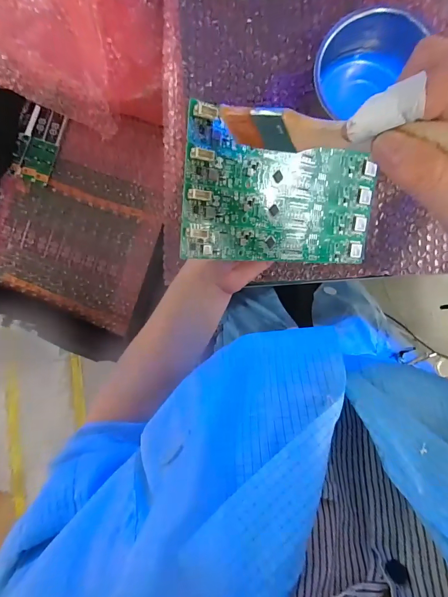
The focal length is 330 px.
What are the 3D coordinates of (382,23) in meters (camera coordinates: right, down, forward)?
(0.151, -0.262, 0.315)

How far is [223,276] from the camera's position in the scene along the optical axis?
0.321 metres

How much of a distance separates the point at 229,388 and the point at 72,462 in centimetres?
13.8

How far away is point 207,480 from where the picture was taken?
203mm

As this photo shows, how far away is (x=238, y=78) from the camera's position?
40.4 cm

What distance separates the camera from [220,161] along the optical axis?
0.776 feet

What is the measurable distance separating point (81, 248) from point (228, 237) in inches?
19.21

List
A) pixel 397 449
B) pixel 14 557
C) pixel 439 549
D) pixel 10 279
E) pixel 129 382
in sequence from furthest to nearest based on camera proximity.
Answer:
pixel 10 279 > pixel 129 382 > pixel 14 557 > pixel 397 449 > pixel 439 549

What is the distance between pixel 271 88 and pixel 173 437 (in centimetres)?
40.3

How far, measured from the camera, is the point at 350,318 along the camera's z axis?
0.448m

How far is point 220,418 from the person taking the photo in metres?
0.223

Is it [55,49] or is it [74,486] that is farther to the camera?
[55,49]

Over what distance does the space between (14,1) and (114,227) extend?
1.126 feet

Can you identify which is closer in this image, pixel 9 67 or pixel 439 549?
pixel 439 549

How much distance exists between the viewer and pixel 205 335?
1.067ft

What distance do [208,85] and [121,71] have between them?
251 mm

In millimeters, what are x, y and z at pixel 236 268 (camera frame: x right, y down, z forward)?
(12, -29, 322)

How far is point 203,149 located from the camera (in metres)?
0.222

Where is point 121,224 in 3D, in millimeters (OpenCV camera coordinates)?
(-197, -141, 635)

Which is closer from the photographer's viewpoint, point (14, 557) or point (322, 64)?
point (14, 557)

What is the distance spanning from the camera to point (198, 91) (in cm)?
40.8

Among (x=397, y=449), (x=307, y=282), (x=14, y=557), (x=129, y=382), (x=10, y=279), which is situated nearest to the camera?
(x=397, y=449)

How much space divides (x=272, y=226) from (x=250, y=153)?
59mm
